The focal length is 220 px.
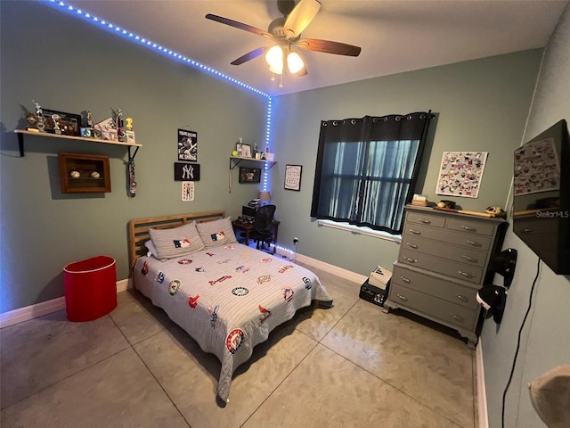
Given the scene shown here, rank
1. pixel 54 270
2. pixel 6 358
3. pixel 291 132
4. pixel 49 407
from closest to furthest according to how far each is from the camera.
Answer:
pixel 49 407, pixel 6 358, pixel 54 270, pixel 291 132

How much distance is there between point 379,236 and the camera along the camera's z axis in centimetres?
289

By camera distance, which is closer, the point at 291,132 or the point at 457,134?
the point at 457,134

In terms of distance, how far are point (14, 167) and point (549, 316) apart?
3.48 metres

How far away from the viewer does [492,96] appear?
215cm

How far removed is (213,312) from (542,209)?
188 centimetres

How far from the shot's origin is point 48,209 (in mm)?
1989

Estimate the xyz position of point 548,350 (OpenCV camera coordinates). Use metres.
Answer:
(0.98, 0.51, 0.82)

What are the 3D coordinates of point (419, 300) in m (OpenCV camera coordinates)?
(1.41, 0.90, 2.31)

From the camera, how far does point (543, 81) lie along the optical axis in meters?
1.73

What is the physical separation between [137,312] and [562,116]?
3.47 meters

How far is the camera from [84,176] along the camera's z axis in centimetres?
212

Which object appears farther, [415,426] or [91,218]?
[91,218]

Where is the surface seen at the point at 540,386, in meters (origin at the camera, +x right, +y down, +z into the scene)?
(0.56, 0.38, 0.49)

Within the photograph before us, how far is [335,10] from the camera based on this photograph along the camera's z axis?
1660mm

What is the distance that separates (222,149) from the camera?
328 cm

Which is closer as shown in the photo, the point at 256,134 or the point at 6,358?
the point at 6,358

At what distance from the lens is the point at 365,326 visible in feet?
7.39

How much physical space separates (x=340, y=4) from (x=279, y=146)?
2299 millimetres

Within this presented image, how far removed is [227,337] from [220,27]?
8.41 feet

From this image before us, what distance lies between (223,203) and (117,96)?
1.78 metres

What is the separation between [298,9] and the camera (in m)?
1.33

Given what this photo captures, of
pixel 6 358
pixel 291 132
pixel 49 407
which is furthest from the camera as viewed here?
pixel 291 132
